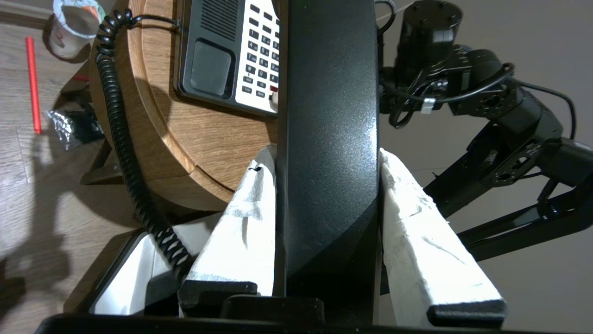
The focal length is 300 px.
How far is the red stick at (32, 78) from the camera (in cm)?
72.7
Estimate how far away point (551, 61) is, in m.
0.728
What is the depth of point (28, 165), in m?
0.701
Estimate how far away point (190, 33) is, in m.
0.329
